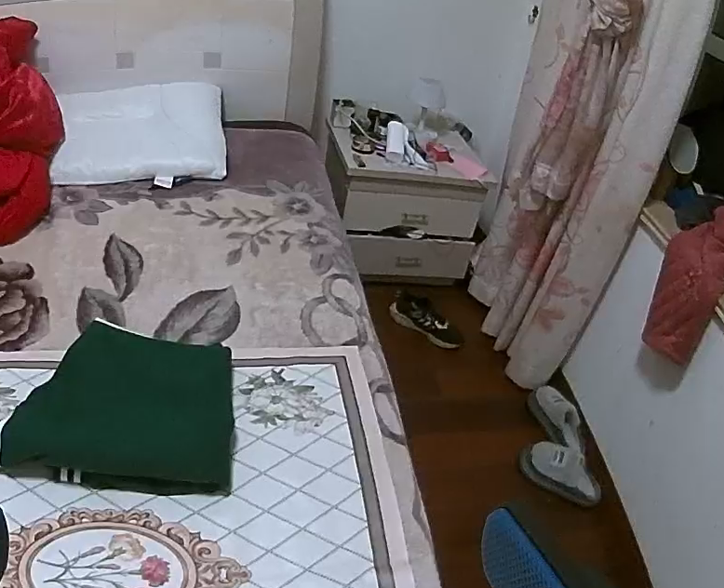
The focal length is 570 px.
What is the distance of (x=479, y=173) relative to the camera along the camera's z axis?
153.1cm

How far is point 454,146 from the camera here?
155.7cm

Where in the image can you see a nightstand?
(412, 197)

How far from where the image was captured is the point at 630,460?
122.8 cm

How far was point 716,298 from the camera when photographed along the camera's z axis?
3.155 feet
